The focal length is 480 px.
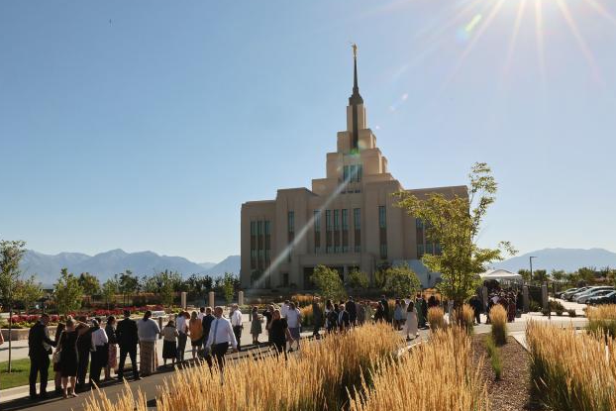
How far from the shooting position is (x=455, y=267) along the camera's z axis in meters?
16.9

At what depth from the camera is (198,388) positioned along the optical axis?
143 inches

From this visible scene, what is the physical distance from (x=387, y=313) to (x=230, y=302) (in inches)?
1346

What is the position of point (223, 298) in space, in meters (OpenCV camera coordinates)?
(-9.94, 10.96, 55.17)

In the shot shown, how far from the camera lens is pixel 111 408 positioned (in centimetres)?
274

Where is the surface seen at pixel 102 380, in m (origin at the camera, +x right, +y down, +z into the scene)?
(-5.24, 4.47, 11.71)

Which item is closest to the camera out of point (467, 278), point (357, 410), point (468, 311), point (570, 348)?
point (357, 410)

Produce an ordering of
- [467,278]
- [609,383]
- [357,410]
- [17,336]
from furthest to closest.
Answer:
[17,336] > [467,278] > [609,383] > [357,410]

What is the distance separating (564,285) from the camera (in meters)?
72.2

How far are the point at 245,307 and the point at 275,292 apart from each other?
19.0 meters

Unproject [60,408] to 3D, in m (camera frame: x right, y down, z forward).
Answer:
(-4.65, 3.82, 8.56)

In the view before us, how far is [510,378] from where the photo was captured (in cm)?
921

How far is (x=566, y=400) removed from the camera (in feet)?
17.8

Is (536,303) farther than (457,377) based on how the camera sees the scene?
Yes

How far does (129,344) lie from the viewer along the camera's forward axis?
11.8 metres

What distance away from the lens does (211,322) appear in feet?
38.4

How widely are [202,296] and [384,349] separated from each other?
43553 mm

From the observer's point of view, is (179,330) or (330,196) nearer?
(179,330)

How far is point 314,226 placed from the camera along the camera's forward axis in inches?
2889

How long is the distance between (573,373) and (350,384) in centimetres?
294

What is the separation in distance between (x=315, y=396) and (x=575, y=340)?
128 inches

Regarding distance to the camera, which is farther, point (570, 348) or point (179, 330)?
point (179, 330)

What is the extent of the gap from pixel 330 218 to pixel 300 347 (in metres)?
67.0
